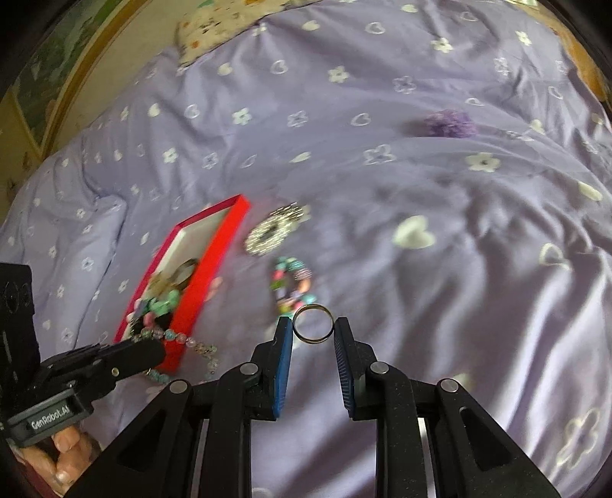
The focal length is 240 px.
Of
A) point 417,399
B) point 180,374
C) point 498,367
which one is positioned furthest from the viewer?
point 180,374

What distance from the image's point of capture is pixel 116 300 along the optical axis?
16.55 inches

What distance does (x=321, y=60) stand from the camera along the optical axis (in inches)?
14.78

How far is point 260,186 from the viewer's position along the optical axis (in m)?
0.386

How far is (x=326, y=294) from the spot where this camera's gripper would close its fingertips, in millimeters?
73

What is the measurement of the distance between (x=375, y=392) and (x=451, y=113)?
364 millimetres

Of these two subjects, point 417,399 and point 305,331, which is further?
point 305,331

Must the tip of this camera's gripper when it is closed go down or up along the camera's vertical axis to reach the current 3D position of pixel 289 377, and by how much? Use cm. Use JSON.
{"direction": "down", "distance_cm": 4.6}

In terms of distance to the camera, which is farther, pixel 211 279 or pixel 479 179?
pixel 211 279

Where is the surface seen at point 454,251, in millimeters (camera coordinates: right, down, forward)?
(118, -9, 169)

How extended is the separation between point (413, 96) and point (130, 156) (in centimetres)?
80.2

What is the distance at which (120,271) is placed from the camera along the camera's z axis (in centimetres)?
50.9

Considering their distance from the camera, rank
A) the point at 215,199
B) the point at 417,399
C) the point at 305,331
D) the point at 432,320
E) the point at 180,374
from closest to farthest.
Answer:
the point at 417,399 → the point at 432,320 → the point at 305,331 → the point at 180,374 → the point at 215,199

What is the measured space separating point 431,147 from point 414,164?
4.8 cm

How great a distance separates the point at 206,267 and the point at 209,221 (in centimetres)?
17.2

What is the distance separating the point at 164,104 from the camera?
1.416 feet

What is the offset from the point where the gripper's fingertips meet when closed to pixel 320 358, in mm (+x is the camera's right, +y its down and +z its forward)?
(6, 31, 29)

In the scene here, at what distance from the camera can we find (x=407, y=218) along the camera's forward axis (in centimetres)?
21.1

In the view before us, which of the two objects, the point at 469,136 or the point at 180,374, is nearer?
the point at 180,374

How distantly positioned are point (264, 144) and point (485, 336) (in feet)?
1.685

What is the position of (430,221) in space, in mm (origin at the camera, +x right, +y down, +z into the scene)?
(111, -38, 197)

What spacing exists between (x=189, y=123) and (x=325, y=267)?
54.4cm

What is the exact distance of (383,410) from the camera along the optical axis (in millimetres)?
60

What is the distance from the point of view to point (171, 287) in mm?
302

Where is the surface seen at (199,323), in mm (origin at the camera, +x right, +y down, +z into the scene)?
(-127, 69, 244)

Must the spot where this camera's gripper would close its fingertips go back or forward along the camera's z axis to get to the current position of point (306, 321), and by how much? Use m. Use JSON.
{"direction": "forward", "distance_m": 0.058}

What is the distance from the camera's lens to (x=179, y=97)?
0.422 metres
